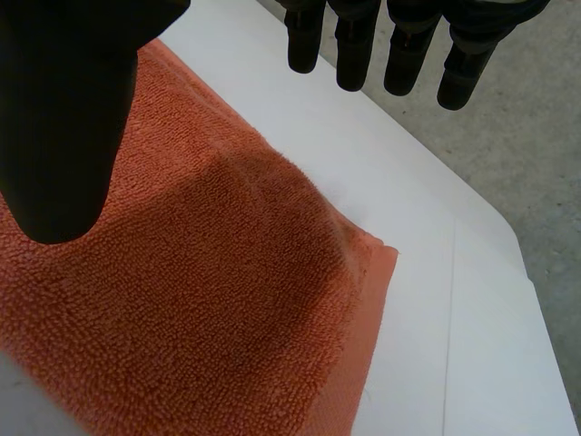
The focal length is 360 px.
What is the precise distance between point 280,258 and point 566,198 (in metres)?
0.559

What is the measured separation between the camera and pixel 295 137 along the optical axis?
12.51 inches

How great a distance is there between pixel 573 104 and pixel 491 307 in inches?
14.31

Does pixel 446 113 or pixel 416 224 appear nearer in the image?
pixel 416 224

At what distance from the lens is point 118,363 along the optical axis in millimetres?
113

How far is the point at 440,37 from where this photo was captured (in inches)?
20.46

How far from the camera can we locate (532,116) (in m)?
0.515

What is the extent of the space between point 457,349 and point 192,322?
192 millimetres

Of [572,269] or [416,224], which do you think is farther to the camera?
[572,269]

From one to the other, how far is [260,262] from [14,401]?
0.346ft

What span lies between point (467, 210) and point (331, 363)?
1.307 ft

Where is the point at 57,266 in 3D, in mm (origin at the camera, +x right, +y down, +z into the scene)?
(-79, 18, 123)

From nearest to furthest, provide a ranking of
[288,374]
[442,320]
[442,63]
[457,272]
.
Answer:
1. [288,374]
2. [442,320]
3. [457,272]
4. [442,63]

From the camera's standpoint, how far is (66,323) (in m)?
0.113

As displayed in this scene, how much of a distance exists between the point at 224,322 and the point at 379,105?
53.5cm

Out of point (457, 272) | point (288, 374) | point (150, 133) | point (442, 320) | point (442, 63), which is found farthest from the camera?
point (442, 63)

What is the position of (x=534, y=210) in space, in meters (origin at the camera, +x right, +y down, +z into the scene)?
(0.395, -0.008, 0.567)

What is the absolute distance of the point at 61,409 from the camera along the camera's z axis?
0.332ft

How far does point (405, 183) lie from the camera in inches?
15.93

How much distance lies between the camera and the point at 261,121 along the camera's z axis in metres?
0.303

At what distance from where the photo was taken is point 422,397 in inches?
7.57

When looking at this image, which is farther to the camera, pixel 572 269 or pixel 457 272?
pixel 572 269

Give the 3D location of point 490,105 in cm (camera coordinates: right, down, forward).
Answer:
(30.4, -16.3, 53.0)
